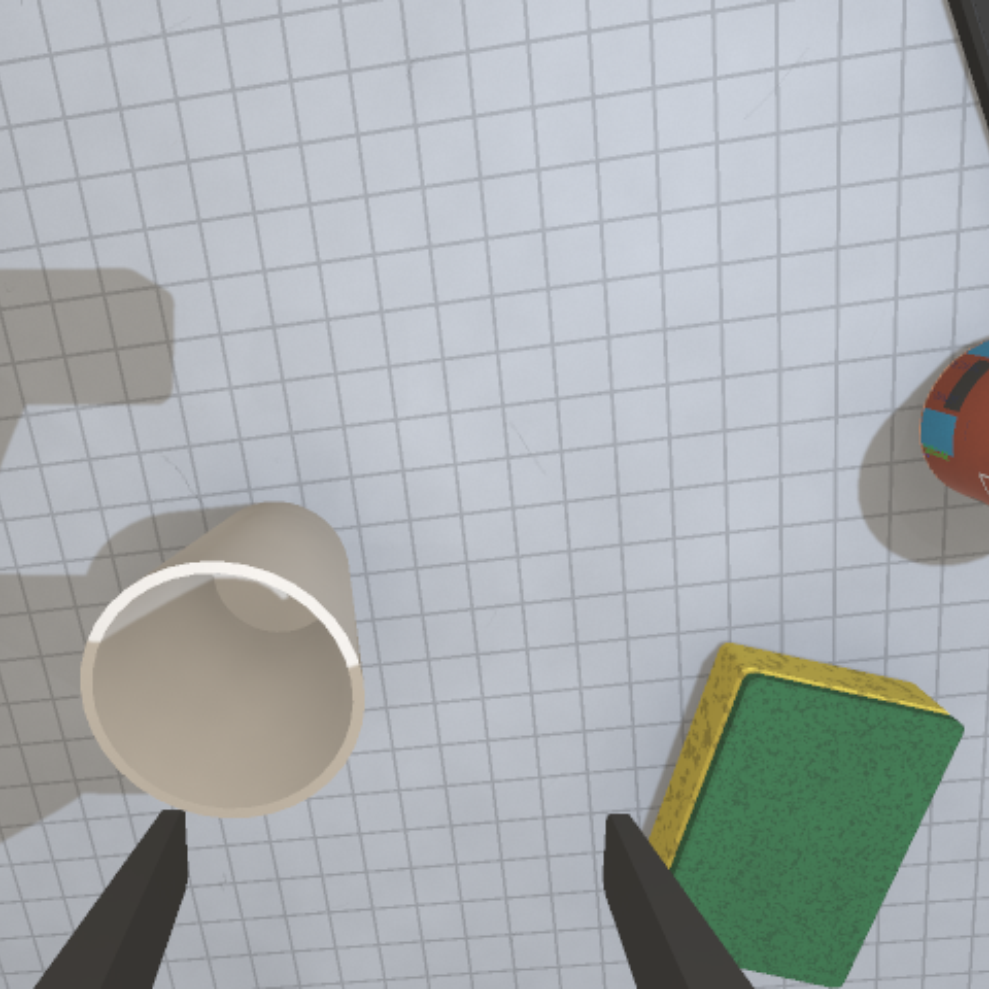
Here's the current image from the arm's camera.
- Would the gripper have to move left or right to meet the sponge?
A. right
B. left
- A
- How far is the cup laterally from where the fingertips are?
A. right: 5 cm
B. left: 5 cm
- B
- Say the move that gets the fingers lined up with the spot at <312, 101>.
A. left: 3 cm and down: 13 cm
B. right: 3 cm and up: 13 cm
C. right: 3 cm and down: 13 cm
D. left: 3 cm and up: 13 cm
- D
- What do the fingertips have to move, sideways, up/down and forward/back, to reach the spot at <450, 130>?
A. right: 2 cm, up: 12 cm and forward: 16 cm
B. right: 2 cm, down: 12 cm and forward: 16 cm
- A
